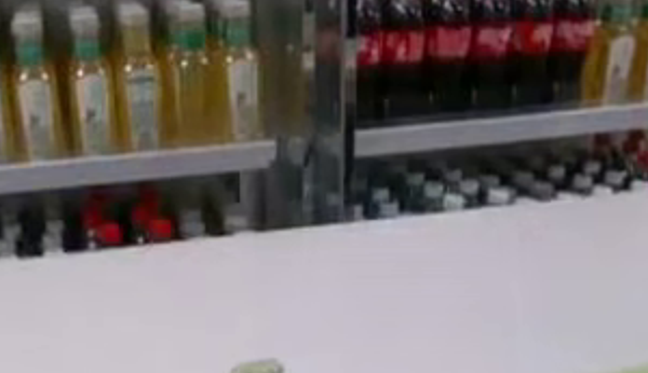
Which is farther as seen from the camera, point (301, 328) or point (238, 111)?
point (238, 111)

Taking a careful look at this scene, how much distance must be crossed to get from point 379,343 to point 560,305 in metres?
0.12

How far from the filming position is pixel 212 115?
3.410 feet

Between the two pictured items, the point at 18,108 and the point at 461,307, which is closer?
the point at 461,307

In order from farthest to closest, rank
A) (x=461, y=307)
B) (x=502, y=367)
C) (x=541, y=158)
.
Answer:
(x=541, y=158), (x=461, y=307), (x=502, y=367)

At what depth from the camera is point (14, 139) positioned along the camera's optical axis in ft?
3.09

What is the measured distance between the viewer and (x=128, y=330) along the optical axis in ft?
1.23

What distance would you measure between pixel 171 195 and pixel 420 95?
44.8 centimetres

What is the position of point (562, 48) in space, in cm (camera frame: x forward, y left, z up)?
(120.6, -36.5, 21.4)

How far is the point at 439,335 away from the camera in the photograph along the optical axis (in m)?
0.39

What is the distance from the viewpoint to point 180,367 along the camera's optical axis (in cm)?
34.8

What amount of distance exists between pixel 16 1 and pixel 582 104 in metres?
0.94

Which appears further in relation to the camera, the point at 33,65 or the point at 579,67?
the point at 579,67

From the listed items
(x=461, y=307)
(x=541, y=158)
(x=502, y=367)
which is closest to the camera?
(x=502, y=367)

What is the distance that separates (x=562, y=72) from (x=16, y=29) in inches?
33.17

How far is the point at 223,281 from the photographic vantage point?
17.27 inches

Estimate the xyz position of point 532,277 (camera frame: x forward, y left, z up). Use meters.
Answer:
(0.463, -0.126, -0.057)

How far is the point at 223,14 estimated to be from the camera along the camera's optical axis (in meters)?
1.01

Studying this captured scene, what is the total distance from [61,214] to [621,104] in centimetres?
94.3

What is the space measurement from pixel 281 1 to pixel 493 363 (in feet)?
2.31

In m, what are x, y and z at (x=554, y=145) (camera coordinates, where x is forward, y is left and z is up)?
(1.509, -0.445, 0.078)

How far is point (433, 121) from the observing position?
1.14m

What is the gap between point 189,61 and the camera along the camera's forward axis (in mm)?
1004
